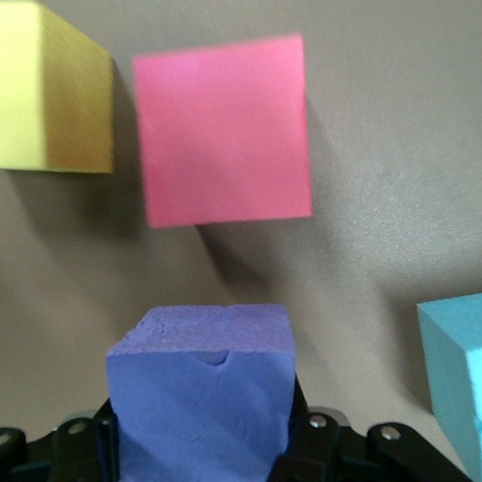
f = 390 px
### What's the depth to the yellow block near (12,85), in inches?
I'd estimate 5.5 inches.

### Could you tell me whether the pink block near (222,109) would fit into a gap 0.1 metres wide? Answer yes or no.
yes

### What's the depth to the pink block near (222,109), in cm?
13.2 centimetres.

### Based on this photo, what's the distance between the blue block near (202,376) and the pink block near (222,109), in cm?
It comes to 8.6 centimetres.

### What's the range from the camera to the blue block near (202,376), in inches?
4.6 inches or so.

